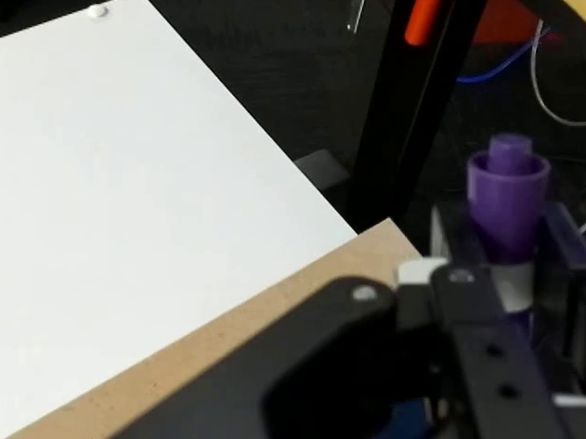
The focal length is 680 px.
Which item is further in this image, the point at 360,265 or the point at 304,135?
the point at 304,135

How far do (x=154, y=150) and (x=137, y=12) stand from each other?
0.134 m

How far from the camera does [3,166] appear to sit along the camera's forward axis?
458 mm

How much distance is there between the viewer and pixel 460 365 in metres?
0.093

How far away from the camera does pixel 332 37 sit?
1.417m

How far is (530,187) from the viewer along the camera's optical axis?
0.148 metres

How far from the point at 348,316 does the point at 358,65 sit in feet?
4.314

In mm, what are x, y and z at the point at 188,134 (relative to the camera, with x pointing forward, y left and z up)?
(483, 72, 60)

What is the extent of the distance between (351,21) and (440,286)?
1.939ft

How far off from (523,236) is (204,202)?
32.1cm

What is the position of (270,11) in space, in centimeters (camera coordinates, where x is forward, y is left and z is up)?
(144.0, 4.6, 44.2)

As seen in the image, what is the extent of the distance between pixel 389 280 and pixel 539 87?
1221 millimetres

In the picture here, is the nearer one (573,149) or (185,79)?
(185,79)

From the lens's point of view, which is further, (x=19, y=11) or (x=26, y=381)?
(x=19, y=11)

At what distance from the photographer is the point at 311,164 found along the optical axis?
1.149 m

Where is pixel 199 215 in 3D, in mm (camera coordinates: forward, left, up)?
(450, 59, 3)

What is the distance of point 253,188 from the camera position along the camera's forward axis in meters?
0.463

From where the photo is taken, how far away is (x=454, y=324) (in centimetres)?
10.6

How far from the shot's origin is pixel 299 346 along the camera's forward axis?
0.350ft

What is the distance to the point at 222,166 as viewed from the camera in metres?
0.471

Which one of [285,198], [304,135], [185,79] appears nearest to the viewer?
[285,198]

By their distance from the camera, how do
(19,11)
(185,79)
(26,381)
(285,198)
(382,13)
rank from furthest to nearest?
(382,13) > (19,11) > (185,79) > (285,198) > (26,381)

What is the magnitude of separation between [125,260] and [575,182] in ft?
3.519
